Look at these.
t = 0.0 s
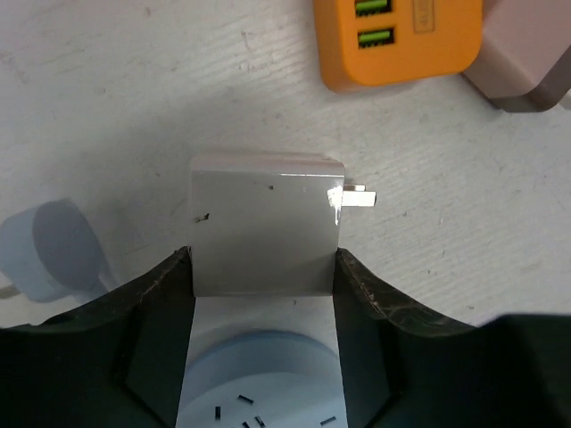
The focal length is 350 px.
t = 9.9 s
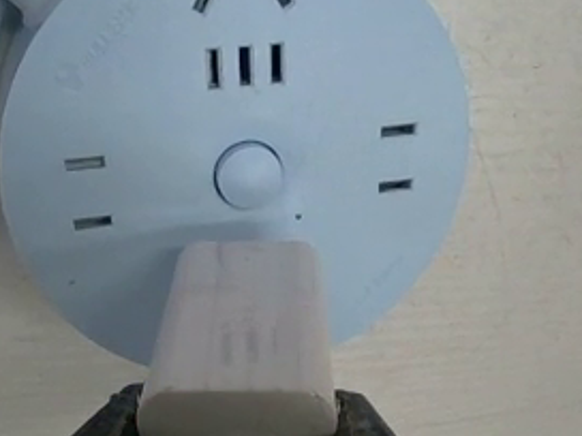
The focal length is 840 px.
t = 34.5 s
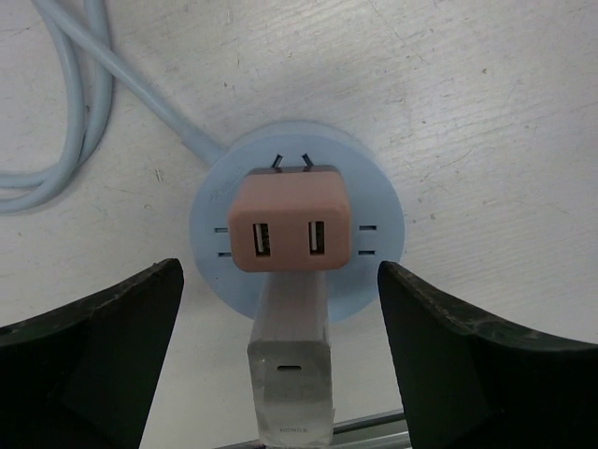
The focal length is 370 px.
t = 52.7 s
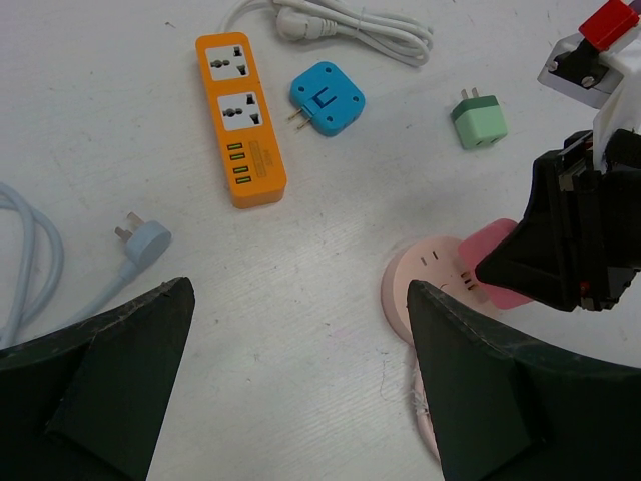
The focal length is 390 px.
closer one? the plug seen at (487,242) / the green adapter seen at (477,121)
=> the plug
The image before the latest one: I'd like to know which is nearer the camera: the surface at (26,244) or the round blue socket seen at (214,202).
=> the round blue socket seen at (214,202)
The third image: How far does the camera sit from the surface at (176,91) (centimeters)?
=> approximately 17.3 centimetres
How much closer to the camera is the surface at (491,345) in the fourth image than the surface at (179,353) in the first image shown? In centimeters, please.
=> 3.3 centimetres
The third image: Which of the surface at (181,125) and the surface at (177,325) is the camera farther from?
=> the surface at (177,325)
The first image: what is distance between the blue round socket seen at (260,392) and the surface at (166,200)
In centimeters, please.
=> approximately 9.3 centimetres
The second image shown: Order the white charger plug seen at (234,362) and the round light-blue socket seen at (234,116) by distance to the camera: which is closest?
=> the white charger plug
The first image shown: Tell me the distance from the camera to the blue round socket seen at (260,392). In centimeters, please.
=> approximately 15.0 centimetres
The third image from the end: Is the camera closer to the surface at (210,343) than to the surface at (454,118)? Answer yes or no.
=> yes
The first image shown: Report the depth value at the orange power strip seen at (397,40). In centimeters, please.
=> approximately 11.5 centimetres
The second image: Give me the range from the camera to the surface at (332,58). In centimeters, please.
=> approximately 17.4 centimetres
